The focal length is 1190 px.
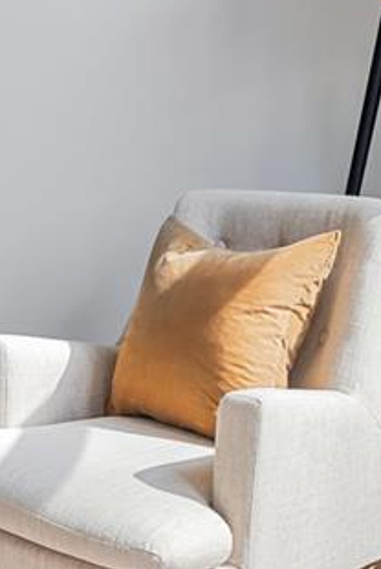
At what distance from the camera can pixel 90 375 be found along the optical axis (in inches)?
94.3

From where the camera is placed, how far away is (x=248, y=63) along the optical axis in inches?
116

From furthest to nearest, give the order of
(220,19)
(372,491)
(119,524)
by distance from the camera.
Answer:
(220,19) → (372,491) → (119,524)

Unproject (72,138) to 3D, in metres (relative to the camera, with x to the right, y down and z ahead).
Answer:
(-0.30, -0.37, 2.98)

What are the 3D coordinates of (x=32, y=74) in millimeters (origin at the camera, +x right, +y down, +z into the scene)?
(-400, -531, 2967)

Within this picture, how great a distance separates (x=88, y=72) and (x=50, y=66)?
0.10 metres

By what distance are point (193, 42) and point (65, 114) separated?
0.37 metres

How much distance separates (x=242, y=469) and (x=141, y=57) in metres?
1.39

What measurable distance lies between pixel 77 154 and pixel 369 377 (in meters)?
1.13

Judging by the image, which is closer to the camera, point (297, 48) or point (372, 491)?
point (372, 491)

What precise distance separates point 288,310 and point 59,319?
1.01 meters

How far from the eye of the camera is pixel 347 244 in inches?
90.2

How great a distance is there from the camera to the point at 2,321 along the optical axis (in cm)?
306

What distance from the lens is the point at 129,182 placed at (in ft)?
9.81

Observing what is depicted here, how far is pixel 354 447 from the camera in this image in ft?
6.82

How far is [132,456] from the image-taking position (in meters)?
2.04

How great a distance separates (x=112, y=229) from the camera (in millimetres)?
3011

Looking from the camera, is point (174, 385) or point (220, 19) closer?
point (174, 385)

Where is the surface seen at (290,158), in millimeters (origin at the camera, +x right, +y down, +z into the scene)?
(250, -316, 2964)

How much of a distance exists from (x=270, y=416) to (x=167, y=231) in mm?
718

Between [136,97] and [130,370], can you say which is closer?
[130,370]

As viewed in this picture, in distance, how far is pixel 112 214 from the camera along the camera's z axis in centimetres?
300

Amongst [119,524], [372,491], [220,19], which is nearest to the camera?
[119,524]
